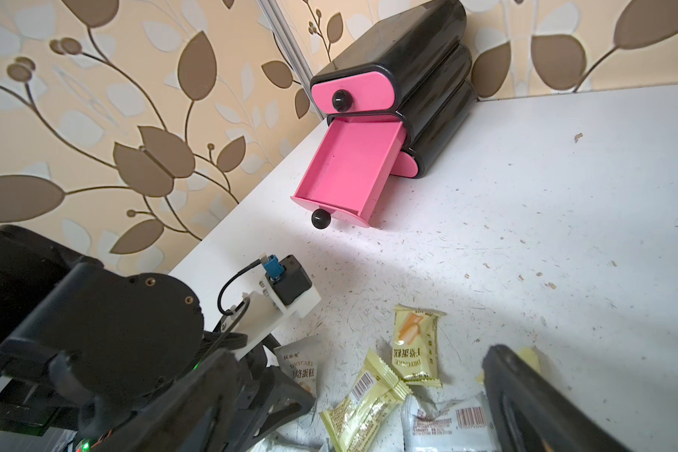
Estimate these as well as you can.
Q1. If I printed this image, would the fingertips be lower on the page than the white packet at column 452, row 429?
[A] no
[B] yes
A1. A

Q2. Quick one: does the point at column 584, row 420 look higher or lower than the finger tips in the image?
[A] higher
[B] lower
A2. B

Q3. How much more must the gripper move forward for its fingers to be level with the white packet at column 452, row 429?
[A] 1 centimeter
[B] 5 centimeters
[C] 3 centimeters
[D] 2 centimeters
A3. B

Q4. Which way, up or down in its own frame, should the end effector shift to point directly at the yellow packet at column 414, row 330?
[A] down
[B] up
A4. A

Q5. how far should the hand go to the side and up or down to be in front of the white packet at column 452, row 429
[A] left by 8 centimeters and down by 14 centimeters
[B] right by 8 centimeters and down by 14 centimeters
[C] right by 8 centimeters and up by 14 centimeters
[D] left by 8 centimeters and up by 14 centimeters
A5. B

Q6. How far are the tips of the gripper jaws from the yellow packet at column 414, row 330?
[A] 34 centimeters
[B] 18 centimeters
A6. B

